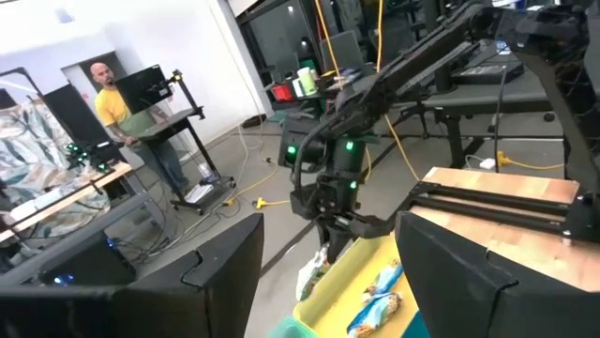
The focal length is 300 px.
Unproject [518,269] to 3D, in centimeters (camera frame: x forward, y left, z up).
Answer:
(6.3, -4.5, -2.1)

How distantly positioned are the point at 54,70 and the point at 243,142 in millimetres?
2658

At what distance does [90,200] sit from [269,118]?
3.41 meters

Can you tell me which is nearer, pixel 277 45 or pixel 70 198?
pixel 70 198

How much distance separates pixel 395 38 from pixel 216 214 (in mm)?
2848

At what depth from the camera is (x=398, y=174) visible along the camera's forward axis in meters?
2.65

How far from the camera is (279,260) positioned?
2.16 meters

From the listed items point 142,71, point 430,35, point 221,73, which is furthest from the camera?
point 221,73

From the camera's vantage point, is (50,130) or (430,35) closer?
(430,35)

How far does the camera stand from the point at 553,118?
249.1 centimetres

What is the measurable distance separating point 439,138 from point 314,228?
5.143 feet

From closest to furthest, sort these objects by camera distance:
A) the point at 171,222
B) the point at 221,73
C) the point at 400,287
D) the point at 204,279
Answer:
the point at 204,279, the point at 400,287, the point at 171,222, the point at 221,73

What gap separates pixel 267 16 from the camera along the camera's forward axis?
15.372 feet

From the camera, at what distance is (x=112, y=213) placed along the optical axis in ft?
8.67

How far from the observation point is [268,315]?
175.7 cm

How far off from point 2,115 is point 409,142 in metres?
3.72

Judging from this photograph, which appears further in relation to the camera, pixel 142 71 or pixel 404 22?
pixel 404 22

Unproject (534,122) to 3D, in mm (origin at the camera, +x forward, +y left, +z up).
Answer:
(2547, -1975, 419)

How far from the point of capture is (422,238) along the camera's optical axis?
0.09 metres

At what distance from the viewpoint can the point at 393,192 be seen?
2.44m

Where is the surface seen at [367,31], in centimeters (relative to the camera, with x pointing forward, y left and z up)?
(403.3, -87.4, 187.6)

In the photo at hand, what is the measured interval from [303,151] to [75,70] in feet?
15.88

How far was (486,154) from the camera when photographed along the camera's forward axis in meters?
2.49
